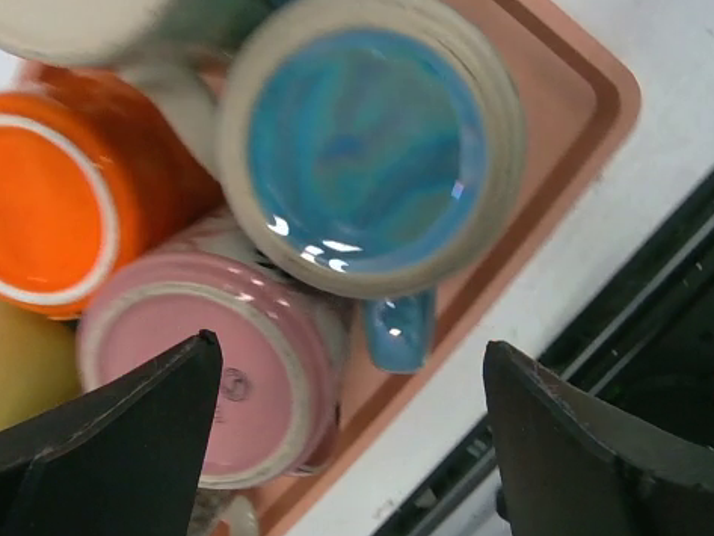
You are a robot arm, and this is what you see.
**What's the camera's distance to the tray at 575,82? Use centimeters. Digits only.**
24.7

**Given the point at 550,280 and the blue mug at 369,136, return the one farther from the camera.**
point at 550,280

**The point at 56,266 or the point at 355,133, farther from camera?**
point at 56,266

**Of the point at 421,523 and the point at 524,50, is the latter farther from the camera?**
No.

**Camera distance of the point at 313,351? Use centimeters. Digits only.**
18.5

